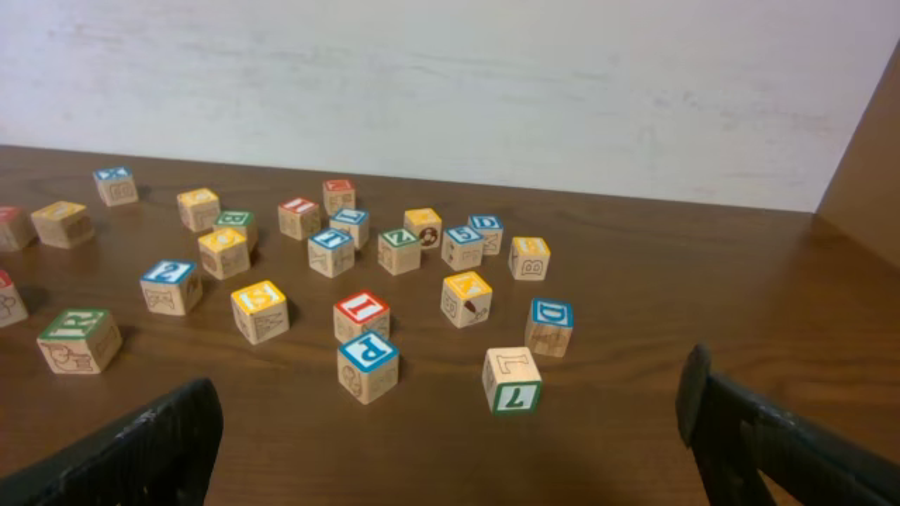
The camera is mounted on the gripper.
Query: A tray lid slides in from the camera's right side. Which is hidden last: the block at (367, 353) or the blue-printed cube at (551, 316)?
Result: the block
Query: Which way should the gripper move sideways to back away from the block at (367, 353), right or left, from the camera's view?
Result: right
Query: Turned upside down, would this picture show the blue-printed cube at (551, 316) on the gripper's right?
Result: no
